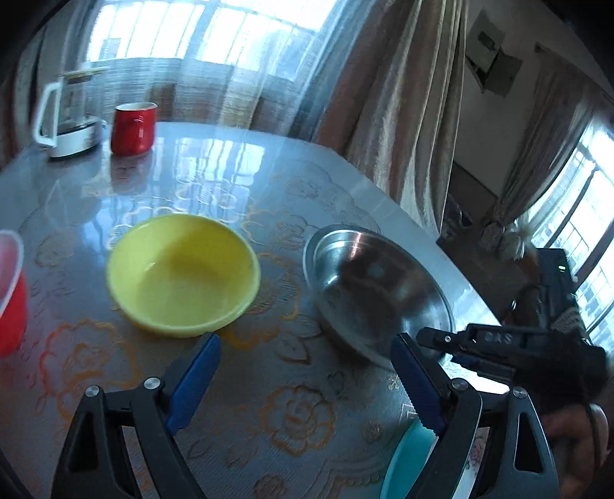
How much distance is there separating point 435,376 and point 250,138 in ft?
2.044

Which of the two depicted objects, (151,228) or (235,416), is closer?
(235,416)

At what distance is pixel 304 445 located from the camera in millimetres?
130

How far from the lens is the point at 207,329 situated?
130 mm

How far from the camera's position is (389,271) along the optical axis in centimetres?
25.8

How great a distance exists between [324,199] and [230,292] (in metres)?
0.285

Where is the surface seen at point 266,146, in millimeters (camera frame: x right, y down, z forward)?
(-95, -300, 526)

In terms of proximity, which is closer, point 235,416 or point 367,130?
point 235,416

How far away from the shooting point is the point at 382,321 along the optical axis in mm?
238

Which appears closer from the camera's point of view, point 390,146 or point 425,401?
point 425,401

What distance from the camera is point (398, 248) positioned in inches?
10.13

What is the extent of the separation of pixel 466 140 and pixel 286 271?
2.319m

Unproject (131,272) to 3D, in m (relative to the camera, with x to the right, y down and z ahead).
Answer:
(-0.131, 0.004, 0.143)

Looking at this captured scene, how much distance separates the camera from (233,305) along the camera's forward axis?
0.174 metres

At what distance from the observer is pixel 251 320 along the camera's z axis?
191mm

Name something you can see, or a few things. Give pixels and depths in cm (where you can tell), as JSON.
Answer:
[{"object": "red mug", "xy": [132, 128], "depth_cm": 24.5}, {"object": "yellow bowl", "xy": [180, 272], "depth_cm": 18.7}, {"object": "red bowl", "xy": [9, 295]}, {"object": "glass kettle", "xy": [71, 114]}]

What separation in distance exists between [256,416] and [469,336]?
0.159m

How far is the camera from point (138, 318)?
11.0 cm
